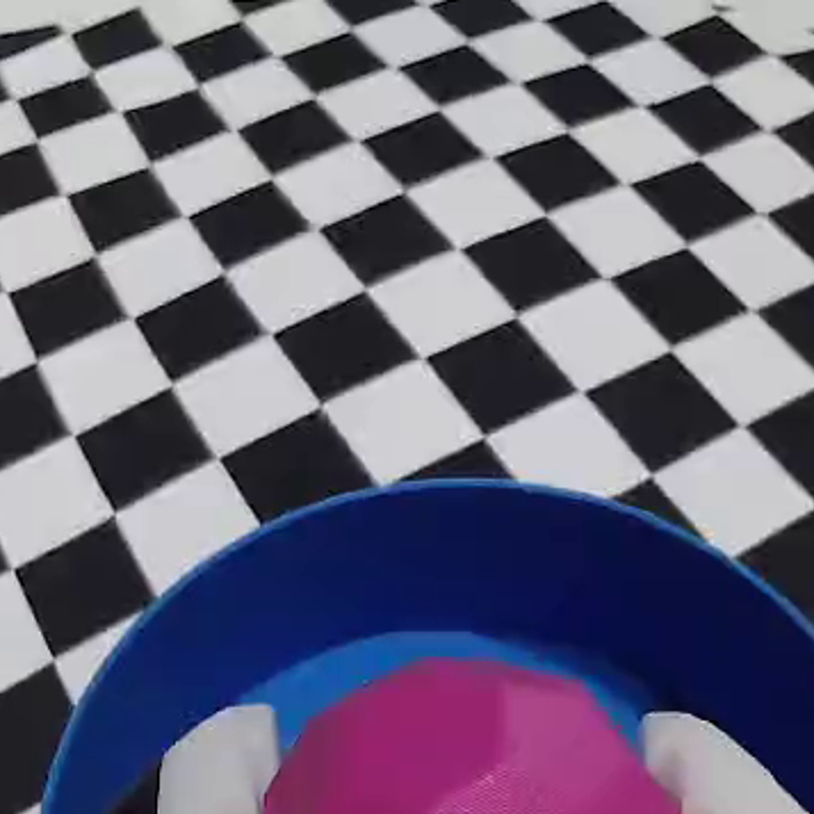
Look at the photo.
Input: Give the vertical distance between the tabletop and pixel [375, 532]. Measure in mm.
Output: 34 millimeters
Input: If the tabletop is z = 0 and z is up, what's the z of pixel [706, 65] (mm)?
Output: 0 millimeters
